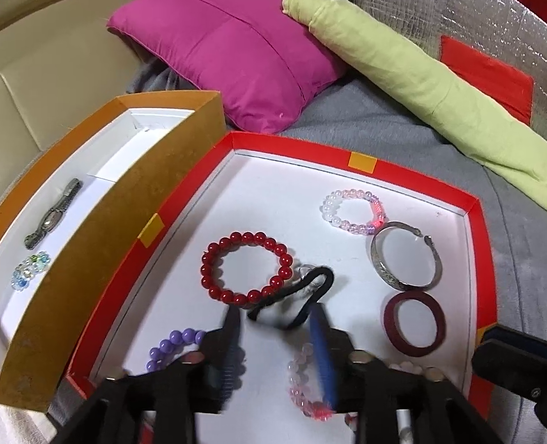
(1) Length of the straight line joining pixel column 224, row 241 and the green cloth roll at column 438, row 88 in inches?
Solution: 15.3 inches
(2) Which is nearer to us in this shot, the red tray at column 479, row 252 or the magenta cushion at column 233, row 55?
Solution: the red tray
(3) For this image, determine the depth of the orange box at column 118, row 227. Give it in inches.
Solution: 6.7 inches
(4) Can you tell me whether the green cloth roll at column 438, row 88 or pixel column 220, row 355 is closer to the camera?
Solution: pixel column 220, row 355
